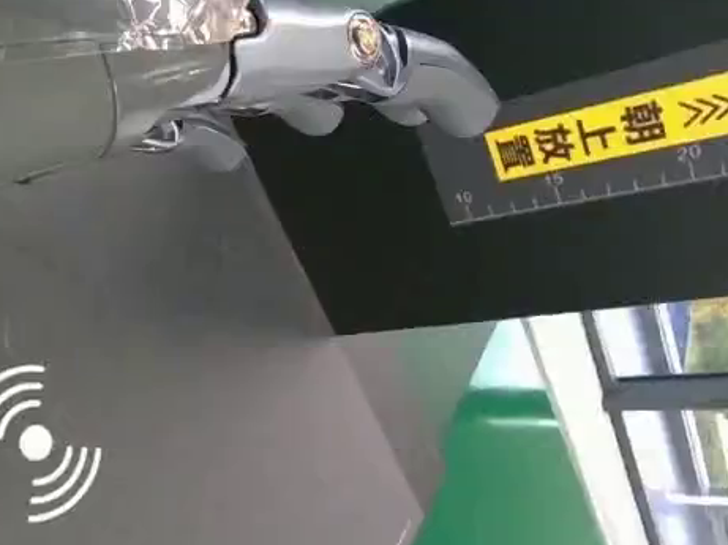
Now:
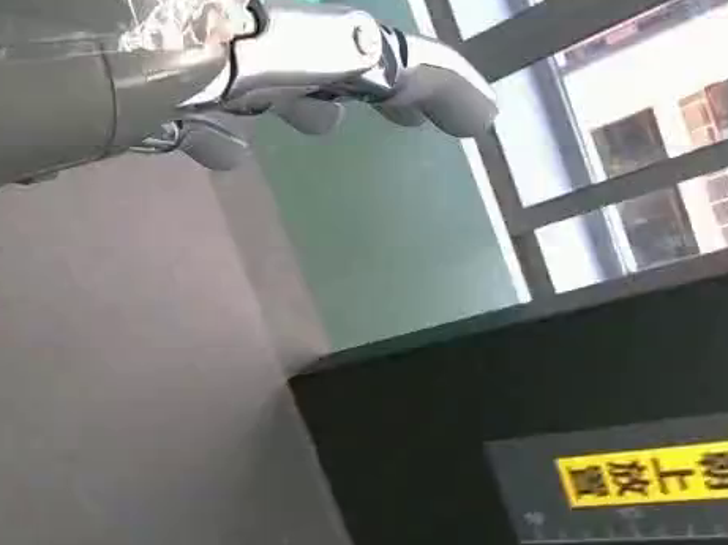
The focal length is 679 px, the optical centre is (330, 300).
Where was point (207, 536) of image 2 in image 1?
[144, 234]
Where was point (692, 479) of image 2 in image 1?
[613, 136]
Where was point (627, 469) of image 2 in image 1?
[552, 135]
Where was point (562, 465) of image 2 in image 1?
[491, 139]
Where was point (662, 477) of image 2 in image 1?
[585, 139]
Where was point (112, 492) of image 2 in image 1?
[37, 186]
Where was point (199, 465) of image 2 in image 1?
[127, 165]
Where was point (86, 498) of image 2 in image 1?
[9, 190]
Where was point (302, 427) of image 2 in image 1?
[234, 135]
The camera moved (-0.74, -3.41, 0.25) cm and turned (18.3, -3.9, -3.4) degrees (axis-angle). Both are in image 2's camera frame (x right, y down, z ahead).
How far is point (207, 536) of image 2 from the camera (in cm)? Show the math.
In image 1: (144, 234)
Lens distortion: small
Without the rotation = (144, 234) rotated by (-18.3, 3.9, 3.4) degrees = (188, 443)
Shift in y = 443 − 536 = -93 px
Pixels from centre = 443 − 300 = 143 px
Depth = (focal length × move down − pixels from centre × move ahead) / shift = (679 × (-3.41) − 143 × 0.25) / (-93) = (-2315.39 − 35.75) / (-93) = -2351.14 / (-93) = 25.3 cm
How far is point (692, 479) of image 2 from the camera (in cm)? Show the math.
In image 1: (613, 136)
Lens distortion: small
Without the rotation = (613, 136) rotated by (-18.3, 3.9, 3.4) degrees = (665, 373)
Shift in y = 373 − 479 = -106 px
Pixels from centre = 373 − 300 = 73 px
Depth = (focal length × move down − pixels from centre × move ahead) / shift = (679 × (-3.41) − 73 × 0.25) / (-106) = (-2315.39 − 18.25) / (-106) = -2333.64 / (-106) = 22.0 cm
